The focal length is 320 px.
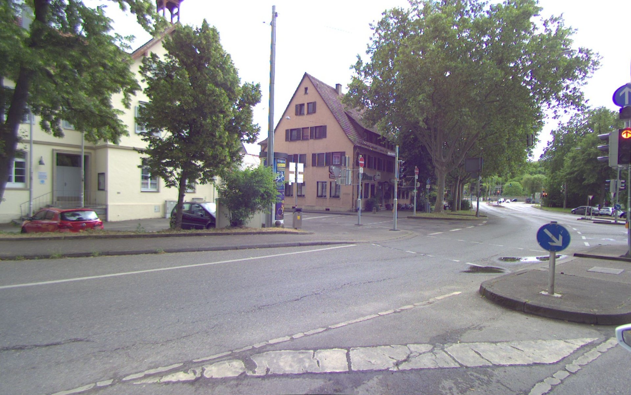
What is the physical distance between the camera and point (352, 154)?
106 ft

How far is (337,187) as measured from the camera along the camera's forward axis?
39694 mm

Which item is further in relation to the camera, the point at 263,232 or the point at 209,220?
the point at 209,220

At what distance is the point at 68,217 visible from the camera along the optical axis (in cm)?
1215

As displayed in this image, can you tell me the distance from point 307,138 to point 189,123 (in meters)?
24.2

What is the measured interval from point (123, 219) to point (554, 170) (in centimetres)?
7456

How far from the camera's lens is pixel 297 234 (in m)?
11.0

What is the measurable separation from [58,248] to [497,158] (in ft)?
149

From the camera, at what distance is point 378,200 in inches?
1544

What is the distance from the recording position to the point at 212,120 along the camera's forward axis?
378 inches

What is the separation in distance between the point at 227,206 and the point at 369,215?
15864 millimetres

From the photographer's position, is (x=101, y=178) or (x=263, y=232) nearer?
(x=263, y=232)

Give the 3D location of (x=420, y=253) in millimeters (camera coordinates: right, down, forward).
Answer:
(2865, 1440, 9003)

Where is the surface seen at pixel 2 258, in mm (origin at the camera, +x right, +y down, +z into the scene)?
(-6493, 1162, 6667)

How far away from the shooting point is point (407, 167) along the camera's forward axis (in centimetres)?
3736

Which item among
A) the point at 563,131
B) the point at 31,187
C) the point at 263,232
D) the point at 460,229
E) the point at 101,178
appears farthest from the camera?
the point at 563,131

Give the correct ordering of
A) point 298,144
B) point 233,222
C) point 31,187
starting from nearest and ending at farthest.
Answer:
point 233,222, point 31,187, point 298,144

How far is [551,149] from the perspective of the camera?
74.9m

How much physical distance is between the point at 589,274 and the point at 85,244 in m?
11.3

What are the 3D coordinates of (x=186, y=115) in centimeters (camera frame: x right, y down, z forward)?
(-404, -250, 995)

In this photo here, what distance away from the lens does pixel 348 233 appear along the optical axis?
12892 mm

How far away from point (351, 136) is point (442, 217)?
12.7 meters

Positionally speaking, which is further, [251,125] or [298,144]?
[298,144]
